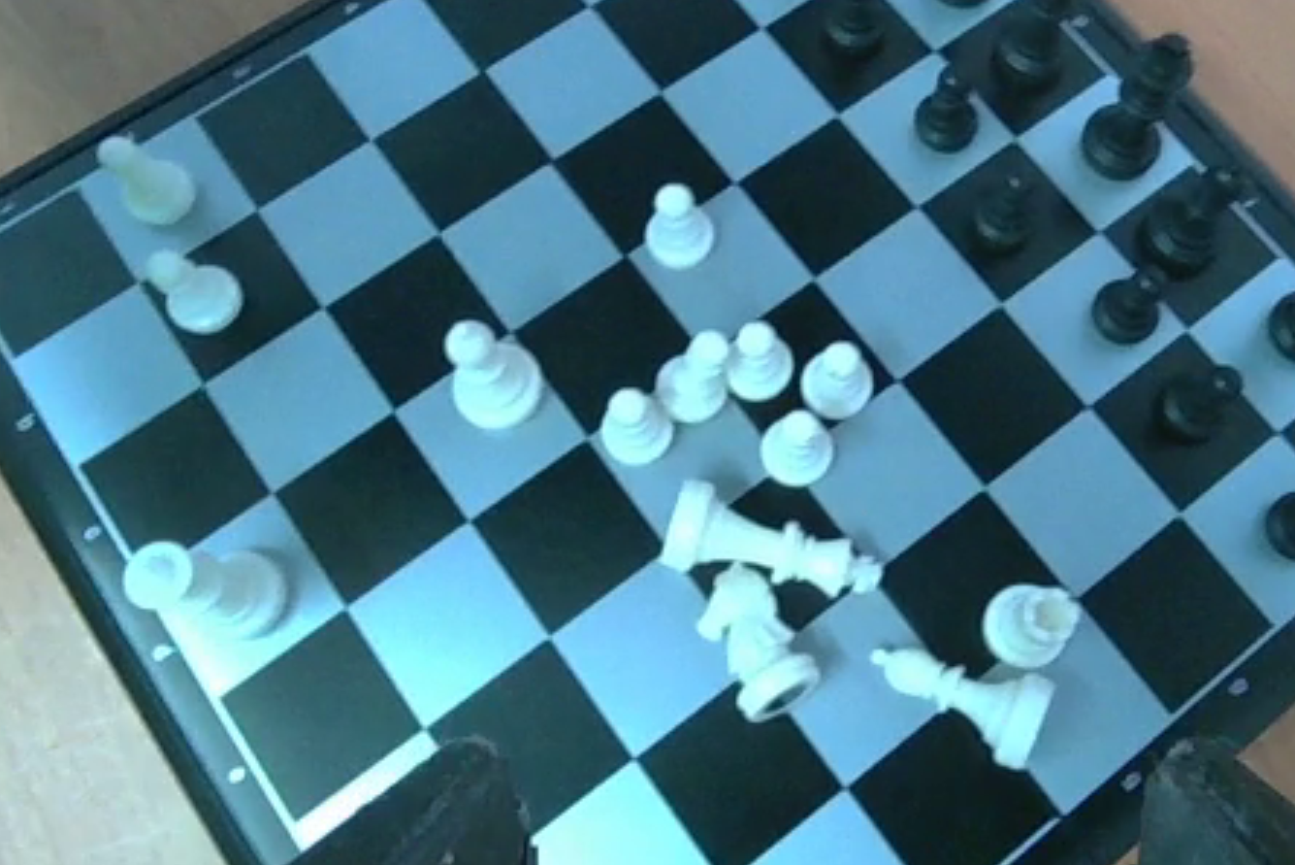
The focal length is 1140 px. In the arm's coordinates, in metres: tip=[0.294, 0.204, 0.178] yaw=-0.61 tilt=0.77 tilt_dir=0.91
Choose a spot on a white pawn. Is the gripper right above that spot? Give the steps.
White pawn: at (205, 298)
Spot straight below the gripper: (792, 787)
Gap right in the picture ~ -0.135 m
Gap up in the picture ~ 0.103 m
Picture right, in the arm's axes = (cos(yaw), sin(yaw)) = (cos(-0.61), sin(-0.61)) = (0.820, -0.573)
Picture up, in the arm's axes = (-sin(yaw), cos(yaw)) = (0.573, 0.820)
Move = gap right * picture right + gap up * picture up = -0.135 * (0.820, -0.573) + 0.103 * (0.573, 0.820) = (-0.052, 0.162) m
Goal = tip + move = (0.294, 0.204) + (-0.052, 0.162) = (0.242, 0.366) m
Distance to move = sqrt((-0.052)**2 + 0.162**2) = 0.170 m
Lined up (within 0.02 m)? 0.170 >= 0.02, so no
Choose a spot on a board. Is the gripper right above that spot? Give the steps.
Board: at (443, 149)
Spot straight below the gripper: (792, 787)
Gap right in the picture ~ -0.088 m
Gap up in the picture ~ 0.146 m
Picture right, in the arm's axes = (cos(yaw), sin(yaw)) = (cos(-0.61), sin(-0.61)) = (0.820, -0.573)
Picture up, in the arm's axes = (-sin(yaw), cos(yaw)) = (0.573, 0.820)
Move = gap right * picture right + gap up * picture up = -0.088 * (0.820, -0.573) + 0.146 * (0.573, 0.820) = (0.011, 0.170) m
Goal = tip + move = (0.294, 0.204) + (0.011, 0.170) = (0.305, 0.374) m
Distance to move = sqrt(0.011**2 + 0.170**2) = 0.170 m
Lined up (within 0.02 m)? 0.170 >= 0.02, so no
